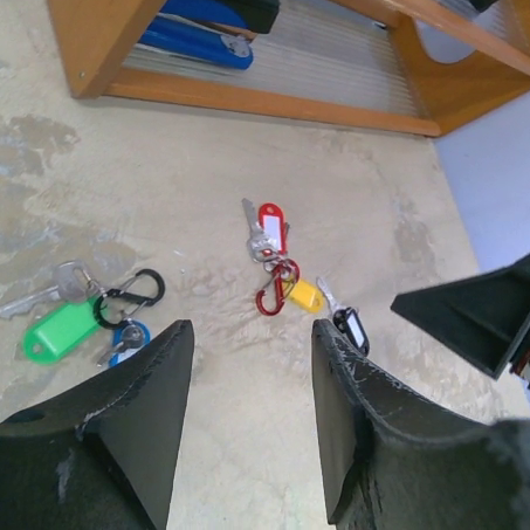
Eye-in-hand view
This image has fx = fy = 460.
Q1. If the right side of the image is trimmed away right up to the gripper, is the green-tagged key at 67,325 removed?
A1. no

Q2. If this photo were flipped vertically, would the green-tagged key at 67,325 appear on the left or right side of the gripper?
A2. left

